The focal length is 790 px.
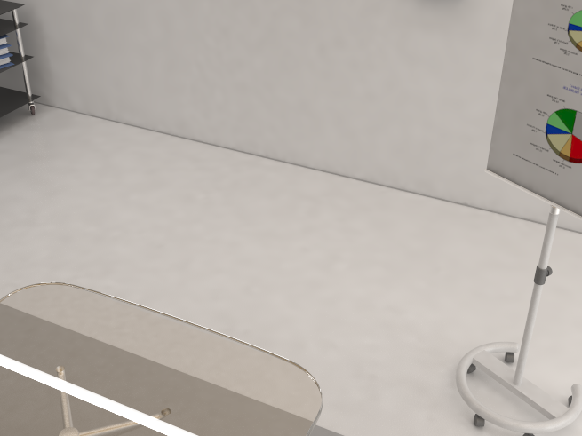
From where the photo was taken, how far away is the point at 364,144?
5104mm

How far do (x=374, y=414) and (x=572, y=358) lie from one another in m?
1.05

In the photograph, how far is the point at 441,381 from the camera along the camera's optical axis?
12.0 ft

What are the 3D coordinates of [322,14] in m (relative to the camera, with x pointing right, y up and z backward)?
(0.19, 1.24, -4.79)

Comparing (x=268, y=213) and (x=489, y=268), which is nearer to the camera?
(x=489, y=268)

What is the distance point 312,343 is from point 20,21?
366 cm

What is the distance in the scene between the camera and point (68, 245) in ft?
15.0

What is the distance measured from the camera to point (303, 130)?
17.3 ft

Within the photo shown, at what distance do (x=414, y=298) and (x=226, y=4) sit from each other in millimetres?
2274

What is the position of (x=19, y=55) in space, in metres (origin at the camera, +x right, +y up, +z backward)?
(-2.06, 1.23, -5.90)

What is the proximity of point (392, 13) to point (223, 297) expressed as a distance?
191 centimetres

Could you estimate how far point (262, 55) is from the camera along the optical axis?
513 centimetres

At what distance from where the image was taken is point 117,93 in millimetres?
5849

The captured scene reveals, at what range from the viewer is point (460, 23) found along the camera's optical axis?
175 inches

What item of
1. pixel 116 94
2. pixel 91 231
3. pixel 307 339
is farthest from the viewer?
pixel 116 94

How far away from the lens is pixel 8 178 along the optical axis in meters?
5.23

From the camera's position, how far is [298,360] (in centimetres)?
377

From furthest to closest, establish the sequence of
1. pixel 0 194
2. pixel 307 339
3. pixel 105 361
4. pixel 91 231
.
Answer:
pixel 0 194 → pixel 91 231 → pixel 307 339 → pixel 105 361

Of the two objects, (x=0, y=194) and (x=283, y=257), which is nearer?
(x=283, y=257)

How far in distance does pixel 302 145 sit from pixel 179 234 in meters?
1.15

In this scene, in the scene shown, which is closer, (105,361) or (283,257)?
(105,361)

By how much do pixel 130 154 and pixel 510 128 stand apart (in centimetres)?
317

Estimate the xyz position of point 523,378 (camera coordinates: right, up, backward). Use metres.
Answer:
(1.03, -0.71, -3.53)
